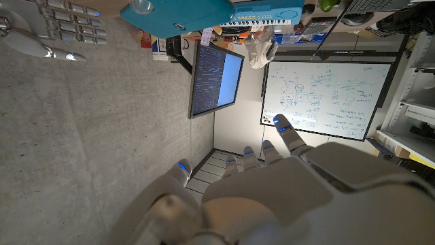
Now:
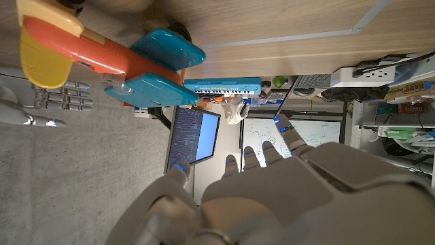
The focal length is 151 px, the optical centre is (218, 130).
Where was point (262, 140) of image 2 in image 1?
[287, 88]
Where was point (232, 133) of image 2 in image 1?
[256, 79]
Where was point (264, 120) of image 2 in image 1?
[292, 63]
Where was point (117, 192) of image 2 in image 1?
[147, 134]
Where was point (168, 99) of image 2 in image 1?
[197, 16]
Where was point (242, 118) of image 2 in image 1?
[267, 61]
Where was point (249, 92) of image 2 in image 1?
[284, 22]
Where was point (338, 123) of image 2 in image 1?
[388, 66]
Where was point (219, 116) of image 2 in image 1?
[242, 57]
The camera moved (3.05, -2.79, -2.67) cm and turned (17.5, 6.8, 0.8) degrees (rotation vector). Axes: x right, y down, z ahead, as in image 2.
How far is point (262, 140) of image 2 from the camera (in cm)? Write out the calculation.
In image 1: (287, 88)
Lens distortion: small
Without the rotation = (287, 88) rotated by (-17.5, -6.8, -0.8) degrees = (264, 135)
Disparity in y = 135 - 140 = -5 px, too small to triangulate
Depth by eye: about 203.6 cm
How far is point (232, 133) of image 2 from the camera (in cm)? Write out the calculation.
In image 1: (256, 79)
Lens distortion: small
Without the rotation = (256, 79) rotated by (-17.5, -6.8, -0.8) degrees = (235, 127)
Disparity in y = 127 - 133 = -6 px, too small to triangulate
Depth by eye: about 234.9 cm
